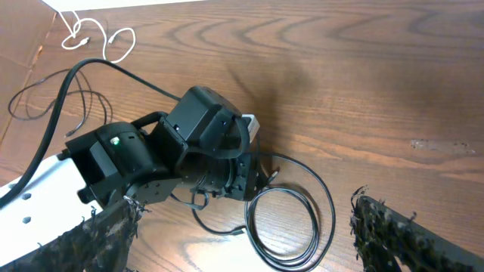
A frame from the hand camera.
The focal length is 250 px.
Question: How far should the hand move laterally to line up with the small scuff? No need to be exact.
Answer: 12 in right

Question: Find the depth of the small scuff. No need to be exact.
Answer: 15 in

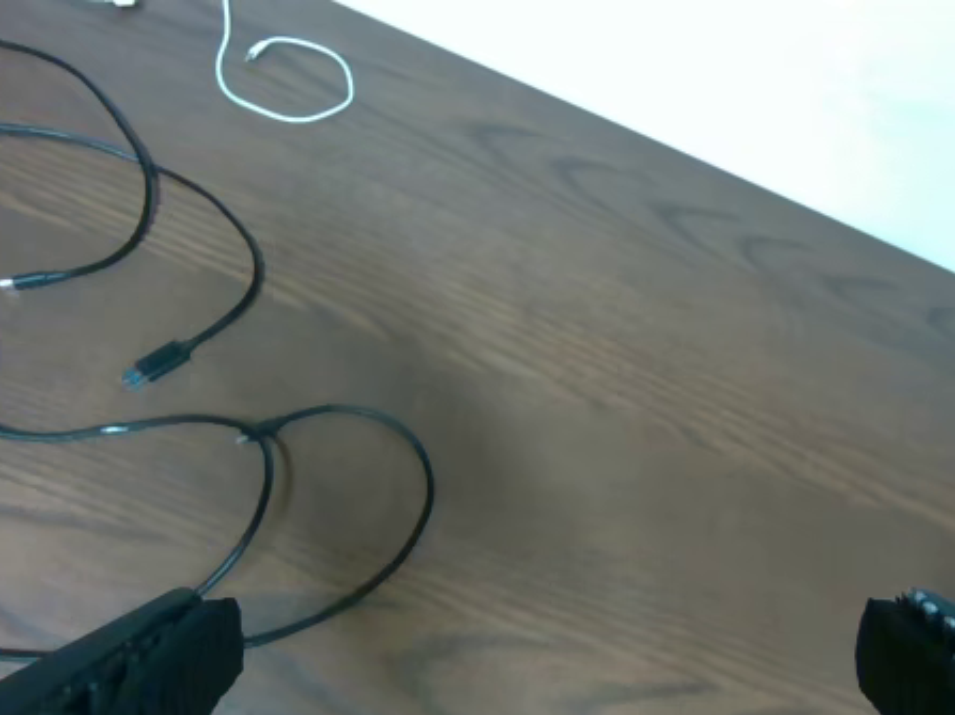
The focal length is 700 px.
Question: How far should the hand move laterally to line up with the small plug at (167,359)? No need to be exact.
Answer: 10 in left

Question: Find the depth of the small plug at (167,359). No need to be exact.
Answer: 18 in

